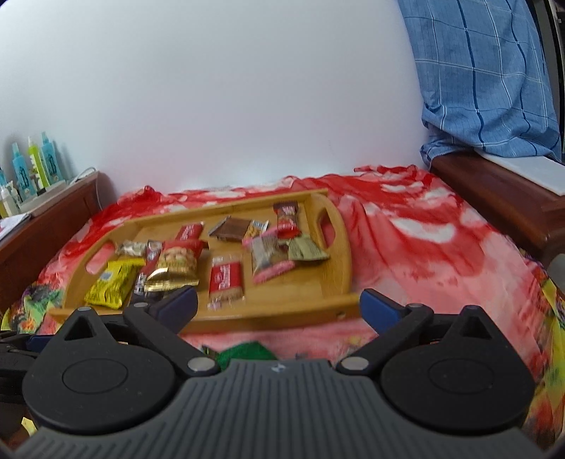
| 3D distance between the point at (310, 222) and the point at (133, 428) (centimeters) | 33.9 |
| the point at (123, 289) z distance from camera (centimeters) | 26.8 |
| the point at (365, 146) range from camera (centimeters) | 62.9 |
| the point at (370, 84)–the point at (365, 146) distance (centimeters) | 16.3 |
